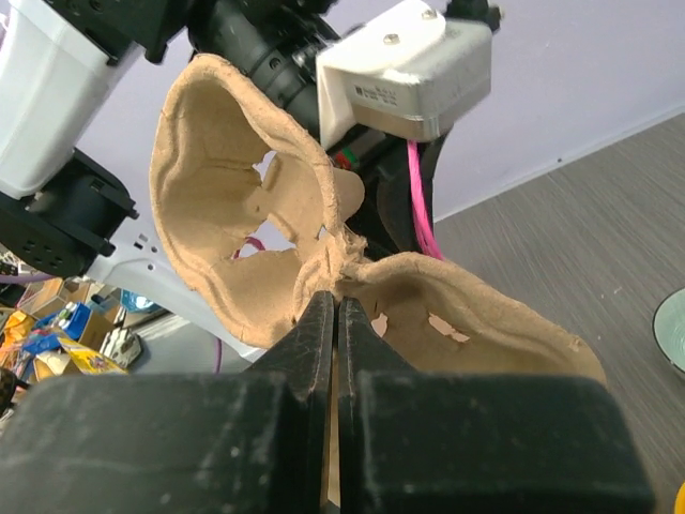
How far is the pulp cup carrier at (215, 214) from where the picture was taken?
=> 19.8 cm.
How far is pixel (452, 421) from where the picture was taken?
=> 3.2 cm.
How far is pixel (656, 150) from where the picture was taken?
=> 58.4 cm.
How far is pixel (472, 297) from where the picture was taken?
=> 13.8 cm.
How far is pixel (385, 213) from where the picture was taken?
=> 21.6 cm.
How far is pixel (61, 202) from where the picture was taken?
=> 35.5 cm.
